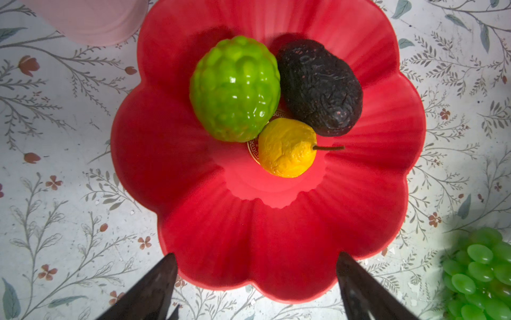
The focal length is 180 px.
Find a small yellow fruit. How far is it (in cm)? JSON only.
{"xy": [286, 148], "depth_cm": 14.0}
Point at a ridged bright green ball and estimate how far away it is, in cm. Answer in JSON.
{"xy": [235, 88], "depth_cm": 11.3}
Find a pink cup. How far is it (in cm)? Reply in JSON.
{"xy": [91, 19], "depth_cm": 13.7}
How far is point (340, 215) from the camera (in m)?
0.18
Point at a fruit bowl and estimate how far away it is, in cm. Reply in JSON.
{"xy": [359, 208], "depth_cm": 18.1}
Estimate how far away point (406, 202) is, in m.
0.16
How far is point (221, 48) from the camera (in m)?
0.12
